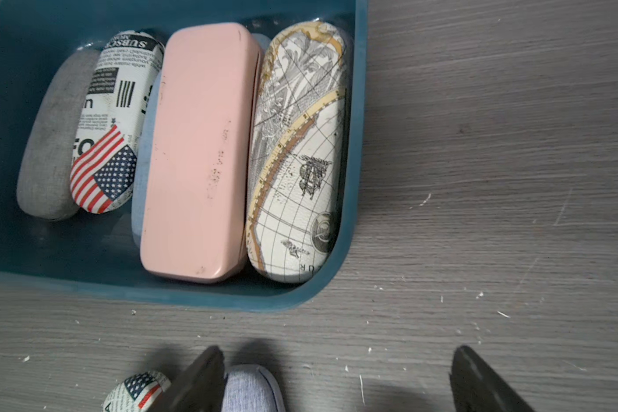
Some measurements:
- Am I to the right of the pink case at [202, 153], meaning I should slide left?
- Yes
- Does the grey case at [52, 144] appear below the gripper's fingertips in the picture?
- No
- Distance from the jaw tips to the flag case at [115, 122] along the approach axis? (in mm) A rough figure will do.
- 188 mm
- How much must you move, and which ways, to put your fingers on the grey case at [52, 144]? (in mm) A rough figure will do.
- 261 mm to the left, 6 mm up and 187 mm forward
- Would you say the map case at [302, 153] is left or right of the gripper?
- Left
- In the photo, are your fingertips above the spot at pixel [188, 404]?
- Yes
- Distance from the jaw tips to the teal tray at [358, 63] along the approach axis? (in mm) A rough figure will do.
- 132 mm
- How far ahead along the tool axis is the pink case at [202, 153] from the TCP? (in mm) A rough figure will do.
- 122 mm
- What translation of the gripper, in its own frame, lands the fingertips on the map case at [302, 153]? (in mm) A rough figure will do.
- 26 mm to the left, 28 mm up and 104 mm forward
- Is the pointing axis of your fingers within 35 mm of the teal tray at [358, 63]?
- No
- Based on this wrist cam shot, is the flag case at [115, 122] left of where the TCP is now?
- Yes
